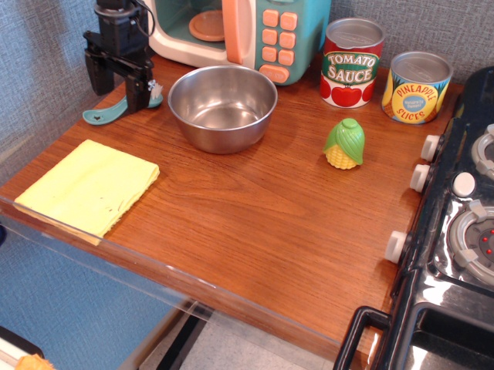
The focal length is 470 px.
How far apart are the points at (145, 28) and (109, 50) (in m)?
0.05
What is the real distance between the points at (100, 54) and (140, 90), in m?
0.07
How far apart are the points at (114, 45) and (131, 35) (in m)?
0.02
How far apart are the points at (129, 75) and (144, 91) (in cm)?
2.6
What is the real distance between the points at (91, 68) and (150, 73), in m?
0.08
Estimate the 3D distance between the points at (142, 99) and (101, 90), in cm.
5.9
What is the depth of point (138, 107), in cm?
53.4
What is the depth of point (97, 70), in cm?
53.5
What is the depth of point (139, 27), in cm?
50.0
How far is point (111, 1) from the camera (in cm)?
46.4
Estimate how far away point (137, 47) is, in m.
0.51
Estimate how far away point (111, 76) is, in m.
0.56
